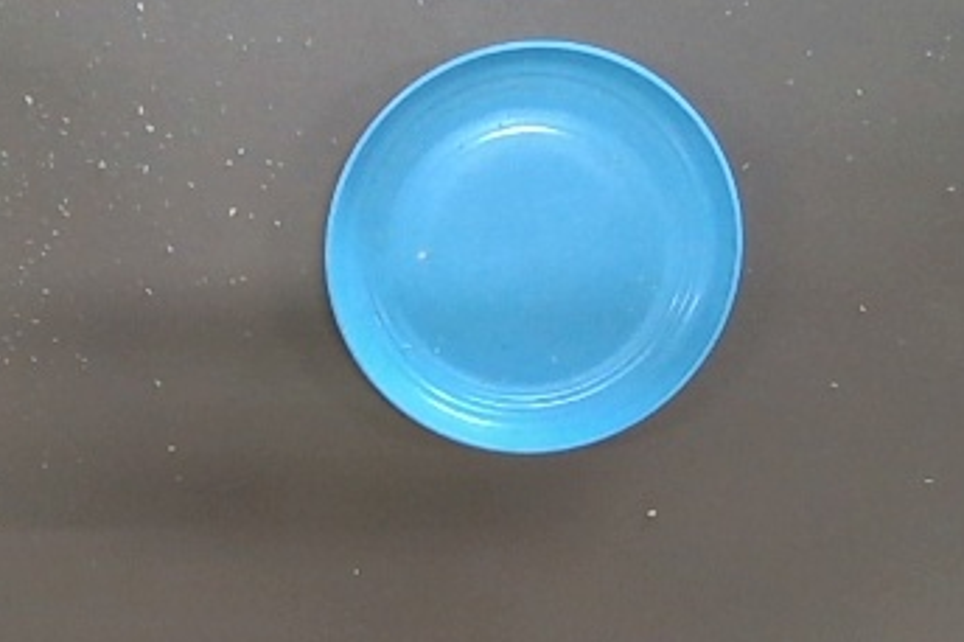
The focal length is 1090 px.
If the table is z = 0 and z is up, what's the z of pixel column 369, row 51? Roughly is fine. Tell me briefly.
It's 0 mm up.
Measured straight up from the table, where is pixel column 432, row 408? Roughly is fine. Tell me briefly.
Its height is 19 mm.
